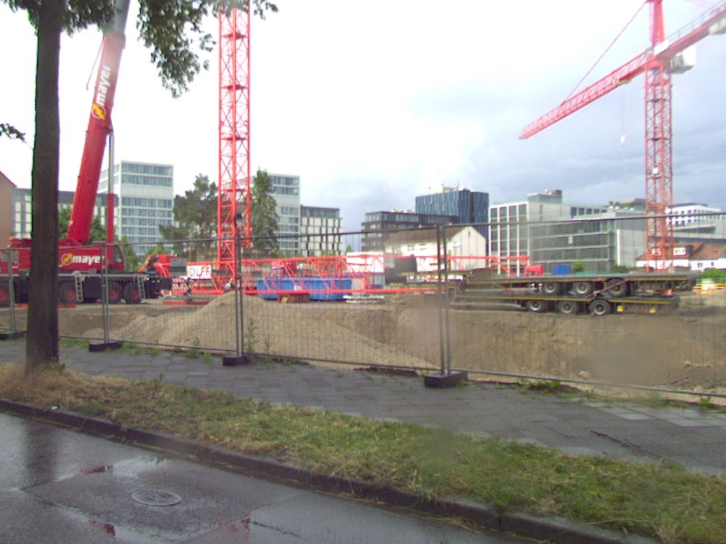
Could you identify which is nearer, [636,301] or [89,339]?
[89,339]

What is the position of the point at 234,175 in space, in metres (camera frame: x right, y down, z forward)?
(-11.21, -8.17, 59.57)

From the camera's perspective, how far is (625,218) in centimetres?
776

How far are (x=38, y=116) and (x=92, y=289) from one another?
5352 millimetres

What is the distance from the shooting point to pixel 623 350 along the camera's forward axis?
30455 mm

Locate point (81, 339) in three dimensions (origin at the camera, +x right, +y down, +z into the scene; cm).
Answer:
(-551, 130, 1307)

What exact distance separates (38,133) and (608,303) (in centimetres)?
2938

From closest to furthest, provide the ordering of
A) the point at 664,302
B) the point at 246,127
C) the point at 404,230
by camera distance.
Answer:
the point at 404,230, the point at 664,302, the point at 246,127

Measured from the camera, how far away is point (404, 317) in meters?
36.3

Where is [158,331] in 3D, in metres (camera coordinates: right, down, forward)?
(-9.11, 2.57, 30.17)

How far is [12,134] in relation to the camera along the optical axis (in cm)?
816

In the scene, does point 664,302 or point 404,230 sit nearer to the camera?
point 404,230

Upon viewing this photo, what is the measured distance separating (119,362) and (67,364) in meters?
1.55

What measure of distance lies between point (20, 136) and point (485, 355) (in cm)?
2686

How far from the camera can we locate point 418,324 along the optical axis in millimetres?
35739

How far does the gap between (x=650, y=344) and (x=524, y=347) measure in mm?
4925

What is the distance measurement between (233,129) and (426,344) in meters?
33.0

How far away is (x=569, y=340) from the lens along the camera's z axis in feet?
104

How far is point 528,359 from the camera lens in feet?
105

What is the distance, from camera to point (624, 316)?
33967 mm

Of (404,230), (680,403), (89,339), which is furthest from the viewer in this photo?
(680,403)

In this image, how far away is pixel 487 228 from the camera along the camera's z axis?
343 inches

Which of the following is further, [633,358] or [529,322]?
[529,322]
